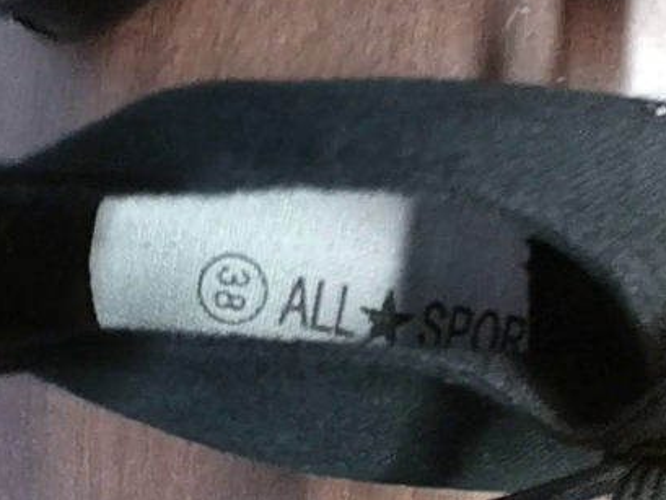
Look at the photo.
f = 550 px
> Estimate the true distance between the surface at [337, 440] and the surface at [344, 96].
0.049 m
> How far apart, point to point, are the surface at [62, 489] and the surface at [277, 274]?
0.087 m
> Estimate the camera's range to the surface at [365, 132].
0.057 m
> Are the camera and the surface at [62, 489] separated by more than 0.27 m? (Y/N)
N
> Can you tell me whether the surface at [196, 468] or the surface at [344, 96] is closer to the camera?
The surface at [344, 96]
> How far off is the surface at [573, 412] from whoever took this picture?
0.063 m
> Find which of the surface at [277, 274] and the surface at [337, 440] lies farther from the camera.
The surface at [277, 274]
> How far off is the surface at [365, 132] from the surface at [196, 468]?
0.097 m
